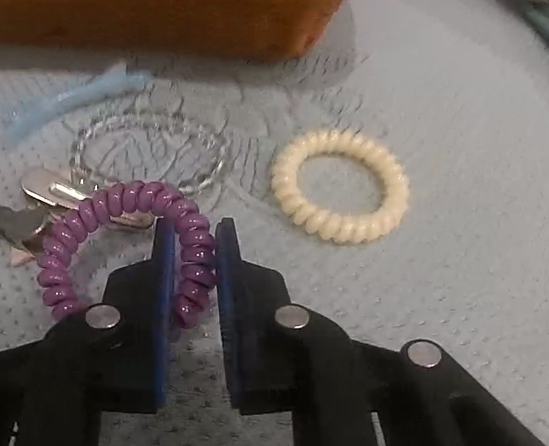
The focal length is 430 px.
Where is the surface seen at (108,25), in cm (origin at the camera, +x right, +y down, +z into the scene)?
(-8.3, -9.8, 18.8)

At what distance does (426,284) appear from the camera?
0.506 feet

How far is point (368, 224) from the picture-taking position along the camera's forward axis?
15.9 centimetres

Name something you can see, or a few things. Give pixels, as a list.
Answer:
- pale blue quilted bedspread [536,352]
- purple spiral hair tie [87,243]

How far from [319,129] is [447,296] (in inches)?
3.63

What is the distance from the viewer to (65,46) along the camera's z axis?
21.3 cm

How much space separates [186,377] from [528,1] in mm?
368

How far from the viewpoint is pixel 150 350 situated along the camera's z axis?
7.5 cm

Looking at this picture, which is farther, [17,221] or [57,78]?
[57,78]

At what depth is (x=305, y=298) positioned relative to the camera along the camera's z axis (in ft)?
0.483

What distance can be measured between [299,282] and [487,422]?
9.4 cm

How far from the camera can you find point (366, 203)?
17.1 centimetres

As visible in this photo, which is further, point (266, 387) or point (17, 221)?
point (17, 221)

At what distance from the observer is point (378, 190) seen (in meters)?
0.176

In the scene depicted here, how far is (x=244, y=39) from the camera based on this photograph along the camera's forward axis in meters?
0.196

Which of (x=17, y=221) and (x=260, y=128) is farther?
(x=260, y=128)

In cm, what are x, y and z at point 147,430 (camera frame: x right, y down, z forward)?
(-3.5, 6.6, 11.8)

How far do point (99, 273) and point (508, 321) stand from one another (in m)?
0.155
